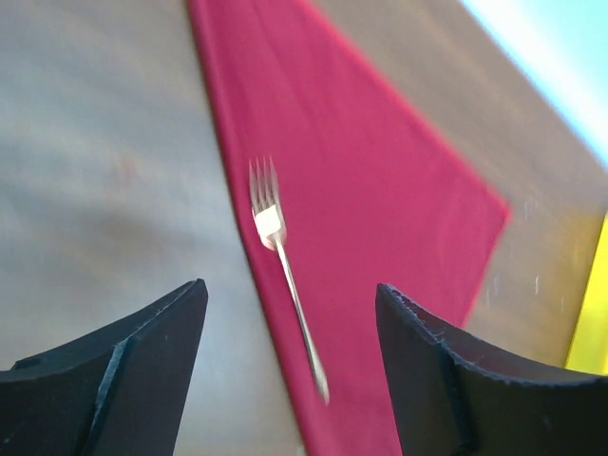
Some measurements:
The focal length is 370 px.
| the cloth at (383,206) forward separation from the gripper tips along the tool axis | 16.7 centimetres |
| the cloth horizontal side vs hand | right |
| the fork horizontal offset from tool tip | left: 2.3 centimetres |
